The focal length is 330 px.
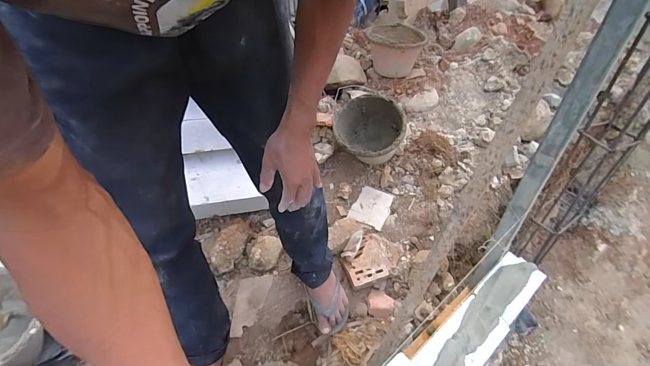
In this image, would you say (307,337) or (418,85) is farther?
(418,85)

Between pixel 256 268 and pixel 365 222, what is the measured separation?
1.236 ft

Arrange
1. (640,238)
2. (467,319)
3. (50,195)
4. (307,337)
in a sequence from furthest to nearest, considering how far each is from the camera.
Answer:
(640,238)
(307,337)
(467,319)
(50,195)

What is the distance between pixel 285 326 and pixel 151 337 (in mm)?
696

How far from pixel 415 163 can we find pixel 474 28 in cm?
80.8

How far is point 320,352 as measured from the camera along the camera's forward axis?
943 mm

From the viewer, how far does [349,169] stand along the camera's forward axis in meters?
1.211

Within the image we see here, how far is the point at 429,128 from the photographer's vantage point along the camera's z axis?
4.160ft

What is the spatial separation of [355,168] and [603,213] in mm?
1635

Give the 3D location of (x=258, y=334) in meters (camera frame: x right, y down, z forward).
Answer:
(-0.179, 0.413, 0.907)

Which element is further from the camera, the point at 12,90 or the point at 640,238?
the point at 640,238

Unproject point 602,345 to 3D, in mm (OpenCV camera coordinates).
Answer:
(1264, 738, 1450)

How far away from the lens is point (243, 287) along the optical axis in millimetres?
965

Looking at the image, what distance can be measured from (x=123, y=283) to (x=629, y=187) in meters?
2.535

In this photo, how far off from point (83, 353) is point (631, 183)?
2.684 m

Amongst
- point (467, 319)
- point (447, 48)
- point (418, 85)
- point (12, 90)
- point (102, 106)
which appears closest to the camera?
point (12, 90)

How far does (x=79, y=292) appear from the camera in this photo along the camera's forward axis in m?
0.281

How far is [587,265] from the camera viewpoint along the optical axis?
1661 millimetres

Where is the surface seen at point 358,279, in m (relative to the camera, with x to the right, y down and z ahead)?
(0.097, 0.279, 0.948)

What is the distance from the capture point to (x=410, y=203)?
3.741 feet

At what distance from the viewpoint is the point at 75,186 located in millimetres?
289

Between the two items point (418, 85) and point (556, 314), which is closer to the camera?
point (418, 85)

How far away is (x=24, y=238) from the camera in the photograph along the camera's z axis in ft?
0.871
